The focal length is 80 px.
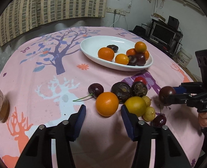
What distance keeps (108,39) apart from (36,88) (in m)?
0.340

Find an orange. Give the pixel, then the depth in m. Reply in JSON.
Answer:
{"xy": [106, 103], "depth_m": 0.117}

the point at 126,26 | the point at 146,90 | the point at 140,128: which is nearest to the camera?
the point at 140,128

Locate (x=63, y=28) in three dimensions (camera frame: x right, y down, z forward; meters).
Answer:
(-0.487, -0.675, 0.766)

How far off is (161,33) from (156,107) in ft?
5.075

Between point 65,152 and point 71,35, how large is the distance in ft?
1.625

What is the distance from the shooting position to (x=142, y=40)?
0.456 m

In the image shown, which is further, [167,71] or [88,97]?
[167,71]

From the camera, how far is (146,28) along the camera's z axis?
1.111 meters

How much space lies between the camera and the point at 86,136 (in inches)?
4.19

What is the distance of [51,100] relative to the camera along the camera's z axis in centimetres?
13.7

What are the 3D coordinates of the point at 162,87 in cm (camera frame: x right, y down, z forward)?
(17.4, 0.7, 20.2)

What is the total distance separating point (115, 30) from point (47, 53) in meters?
0.558

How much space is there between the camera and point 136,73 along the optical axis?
222mm

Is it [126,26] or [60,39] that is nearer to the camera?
[60,39]

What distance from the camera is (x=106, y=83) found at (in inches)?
7.18

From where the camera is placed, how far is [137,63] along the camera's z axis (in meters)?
0.226

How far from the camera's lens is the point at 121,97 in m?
0.141
